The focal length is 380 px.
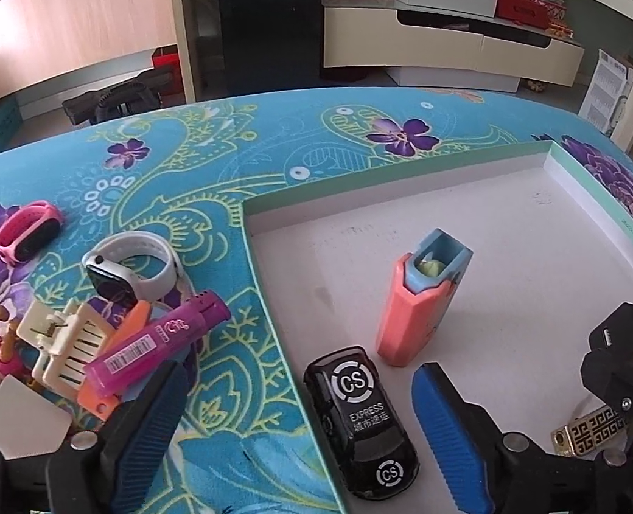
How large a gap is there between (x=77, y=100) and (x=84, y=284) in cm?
116.7

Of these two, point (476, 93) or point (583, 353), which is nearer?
point (583, 353)

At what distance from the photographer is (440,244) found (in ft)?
0.491

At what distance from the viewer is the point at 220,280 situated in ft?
0.723

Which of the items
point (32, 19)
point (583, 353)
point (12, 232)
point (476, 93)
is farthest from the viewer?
point (32, 19)

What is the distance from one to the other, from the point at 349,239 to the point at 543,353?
141mm

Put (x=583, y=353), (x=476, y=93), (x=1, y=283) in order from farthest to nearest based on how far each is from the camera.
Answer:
1. (x=476, y=93)
2. (x=1, y=283)
3. (x=583, y=353)

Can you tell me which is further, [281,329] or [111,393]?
[281,329]

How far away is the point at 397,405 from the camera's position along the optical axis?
169 millimetres

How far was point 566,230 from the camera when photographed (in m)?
0.253

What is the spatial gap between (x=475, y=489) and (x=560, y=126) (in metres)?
0.448

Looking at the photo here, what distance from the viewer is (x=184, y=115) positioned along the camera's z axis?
328 millimetres

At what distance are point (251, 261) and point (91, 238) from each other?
0.136m

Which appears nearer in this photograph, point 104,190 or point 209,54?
point 104,190

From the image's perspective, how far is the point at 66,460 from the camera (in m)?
0.057

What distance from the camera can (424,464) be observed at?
0.150 meters

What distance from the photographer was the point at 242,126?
316 mm

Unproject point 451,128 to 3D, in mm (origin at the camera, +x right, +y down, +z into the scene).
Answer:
(132, -125, 332)

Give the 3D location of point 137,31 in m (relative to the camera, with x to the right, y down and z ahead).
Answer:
(-0.617, -0.801, 1.032)

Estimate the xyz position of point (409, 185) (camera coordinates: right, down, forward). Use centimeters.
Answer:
(6.8, -5.2, 26.1)

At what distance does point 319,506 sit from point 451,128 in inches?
12.94

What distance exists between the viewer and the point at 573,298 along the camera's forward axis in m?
0.211

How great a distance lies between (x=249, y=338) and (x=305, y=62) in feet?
3.812
